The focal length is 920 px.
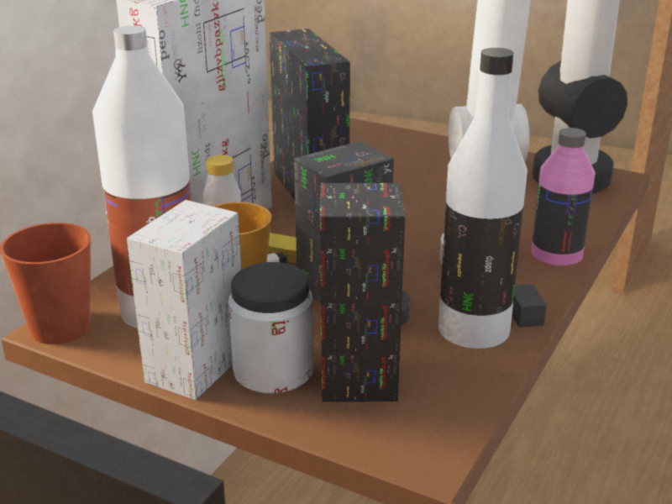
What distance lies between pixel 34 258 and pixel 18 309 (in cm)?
37.7

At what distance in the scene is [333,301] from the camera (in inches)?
32.39

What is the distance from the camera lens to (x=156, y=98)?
88.2 centimetres

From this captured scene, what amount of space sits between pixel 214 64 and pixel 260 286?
0.33 meters

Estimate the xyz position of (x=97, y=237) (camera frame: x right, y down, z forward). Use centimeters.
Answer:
(-37.2, -2.3, 144.0)

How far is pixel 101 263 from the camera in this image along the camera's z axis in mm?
1463

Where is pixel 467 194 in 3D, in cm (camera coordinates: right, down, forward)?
(12.5, -5.5, 87.9)

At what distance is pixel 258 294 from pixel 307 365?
0.10 m

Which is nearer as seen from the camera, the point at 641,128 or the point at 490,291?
the point at 490,291

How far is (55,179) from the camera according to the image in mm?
1330

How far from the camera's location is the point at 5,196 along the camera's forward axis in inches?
49.30

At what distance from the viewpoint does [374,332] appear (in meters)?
0.84

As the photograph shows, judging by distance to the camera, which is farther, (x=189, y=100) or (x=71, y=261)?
(x=189, y=100)

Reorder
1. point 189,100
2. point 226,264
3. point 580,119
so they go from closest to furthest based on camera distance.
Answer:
point 226,264, point 189,100, point 580,119

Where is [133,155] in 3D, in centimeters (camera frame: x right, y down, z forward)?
(-19.4, -9.2, 88.9)

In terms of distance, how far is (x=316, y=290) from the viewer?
103.0 cm

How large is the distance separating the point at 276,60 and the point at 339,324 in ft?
1.70

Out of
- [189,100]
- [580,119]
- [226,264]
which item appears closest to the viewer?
[226,264]

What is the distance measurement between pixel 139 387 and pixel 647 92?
5.851 feet

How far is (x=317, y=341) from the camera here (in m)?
0.97

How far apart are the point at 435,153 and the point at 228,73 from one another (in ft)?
1.41

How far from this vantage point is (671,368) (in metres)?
2.27

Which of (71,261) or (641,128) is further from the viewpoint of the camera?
(641,128)
